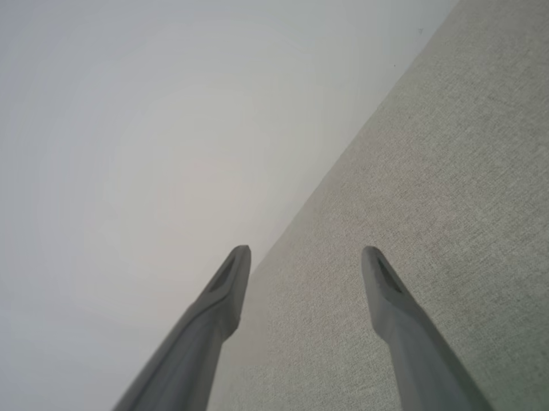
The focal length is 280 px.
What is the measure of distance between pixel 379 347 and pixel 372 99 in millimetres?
493

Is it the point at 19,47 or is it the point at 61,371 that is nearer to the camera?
the point at 19,47

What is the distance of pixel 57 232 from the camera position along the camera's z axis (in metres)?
0.766

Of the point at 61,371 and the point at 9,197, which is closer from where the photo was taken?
the point at 9,197

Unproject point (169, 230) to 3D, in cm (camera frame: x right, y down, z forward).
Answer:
(-26.5, 6.6, 75.0)

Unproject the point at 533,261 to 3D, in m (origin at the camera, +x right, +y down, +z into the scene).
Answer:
(0.124, 0.026, 0.119)

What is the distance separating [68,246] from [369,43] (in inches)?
34.20

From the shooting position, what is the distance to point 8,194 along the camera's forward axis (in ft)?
2.323

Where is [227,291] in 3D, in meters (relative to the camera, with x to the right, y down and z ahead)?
(-0.014, 0.026, 0.084)

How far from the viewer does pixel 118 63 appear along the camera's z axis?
0.541 meters

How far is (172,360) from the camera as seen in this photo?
6.3 centimetres

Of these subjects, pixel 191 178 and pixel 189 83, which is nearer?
pixel 189 83

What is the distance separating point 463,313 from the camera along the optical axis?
13.8 centimetres

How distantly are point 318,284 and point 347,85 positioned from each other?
0.411 metres

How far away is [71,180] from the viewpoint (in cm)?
67.8

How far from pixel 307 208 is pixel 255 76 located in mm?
274

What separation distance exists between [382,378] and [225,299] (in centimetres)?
14.4

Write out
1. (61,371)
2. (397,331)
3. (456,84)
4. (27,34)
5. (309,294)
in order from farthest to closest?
(61,371)
(27,34)
(309,294)
(456,84)
(397,331)

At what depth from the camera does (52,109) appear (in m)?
0.592

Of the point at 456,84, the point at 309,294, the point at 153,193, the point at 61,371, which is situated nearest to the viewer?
the point at 456,84

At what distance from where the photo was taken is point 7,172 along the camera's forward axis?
67.6 cm

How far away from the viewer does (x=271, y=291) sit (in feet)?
1.285

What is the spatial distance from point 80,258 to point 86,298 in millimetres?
181
